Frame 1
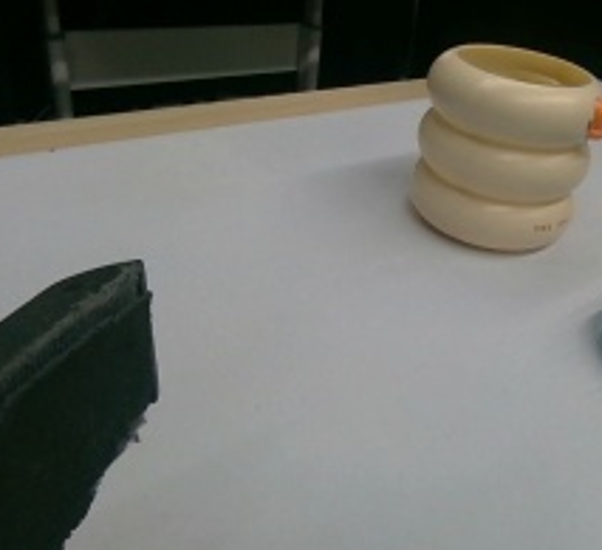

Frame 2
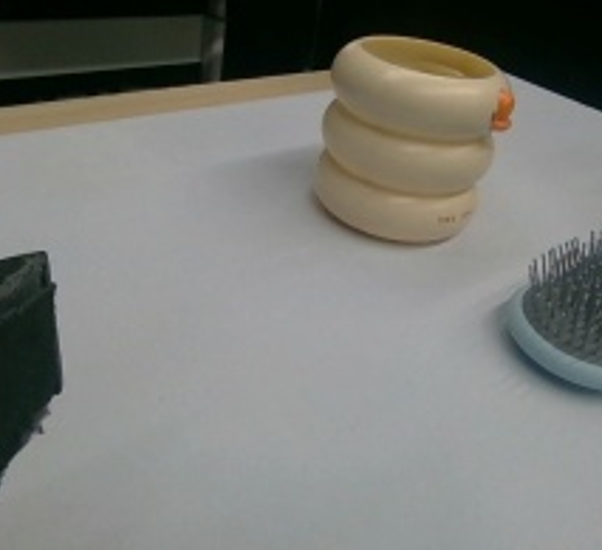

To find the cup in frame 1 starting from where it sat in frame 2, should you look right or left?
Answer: right
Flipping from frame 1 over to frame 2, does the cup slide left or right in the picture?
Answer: left
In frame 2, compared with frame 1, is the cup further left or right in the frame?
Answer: left
